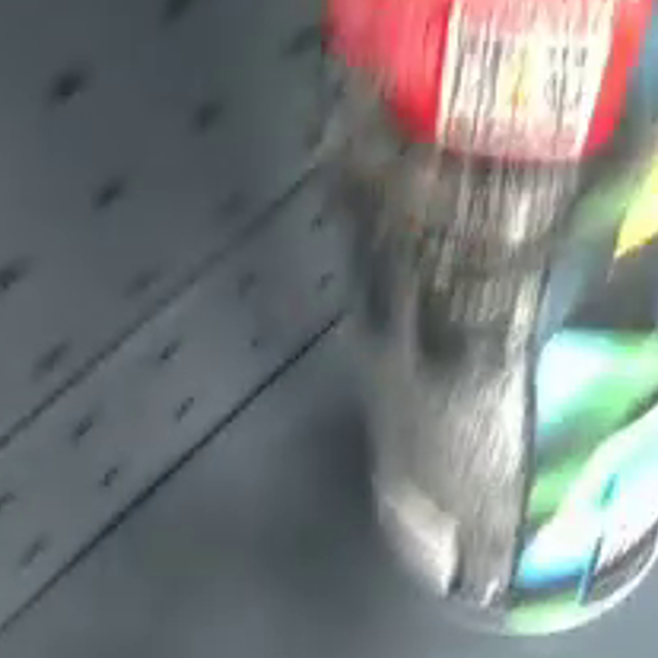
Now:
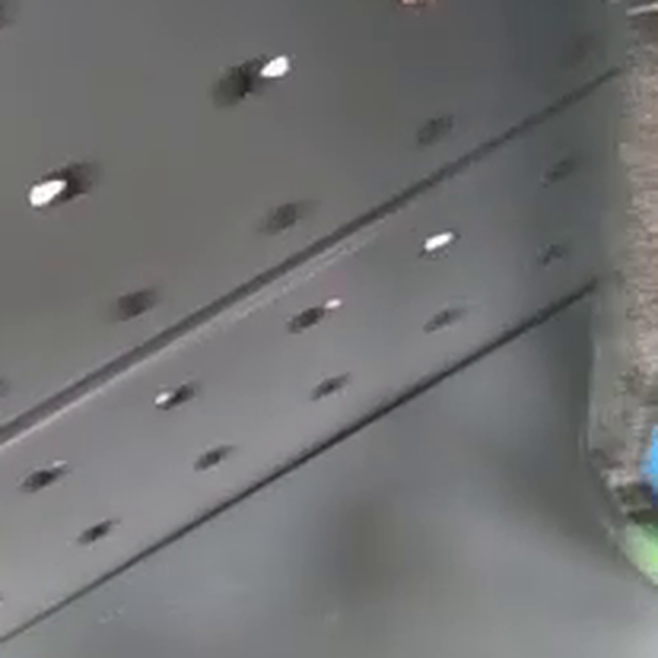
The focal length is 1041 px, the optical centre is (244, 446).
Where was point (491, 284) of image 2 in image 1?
[286, 310]
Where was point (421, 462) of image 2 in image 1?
[263, 452]
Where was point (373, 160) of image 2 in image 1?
[197, 231]
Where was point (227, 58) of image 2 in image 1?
[100, 177]
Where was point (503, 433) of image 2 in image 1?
[318, 419]
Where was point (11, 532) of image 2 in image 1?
out of view
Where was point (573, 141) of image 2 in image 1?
[324, 199]
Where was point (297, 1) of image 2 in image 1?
[140, 133]
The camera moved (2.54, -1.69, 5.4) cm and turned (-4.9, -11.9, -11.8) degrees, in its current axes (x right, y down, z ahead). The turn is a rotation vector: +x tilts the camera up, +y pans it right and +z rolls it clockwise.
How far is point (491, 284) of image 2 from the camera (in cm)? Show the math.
Same point in image 1: (286, 310)
Lens distortion: small
With the camera's turn undone = (286, 310) rotated by (4.9, 11.9, 11.8) degrees = (547, 247)
Shift in x = 547 − 491 = 56 px
Pixels from centre = 547 − 244 = 303 px
Depth = (focal length × move right − pixels from centre × move ahead) ÷ shift = (1041 × 2.54 − 303 × 5.4) ÷ 56 = (2644.14 − 1636.2) ÷ 56 = 1007.94 ÷ 56 = 18.0 cm
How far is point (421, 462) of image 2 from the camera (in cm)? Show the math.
Same point in image 1: (263, 452)
Lens distortion: small
With the camera's turn undone = (263, 452) rotated by (4.9, 11.9, 11.8) degrees = (490, 389)
Shift in y = 389 − 462 = -73 px
Pixels from centre = 389 − 446 = -57 px
Depth = (focal length × move down − pixels from centre × move ahead) ÷ shift = (1041 × (-1.69) − (-57) × 5.4) ÷ (-73) = (-1759.29 − (-307.8)) ÷ (-73) = -1451.49 ÷ (-73) = 19.9 cm
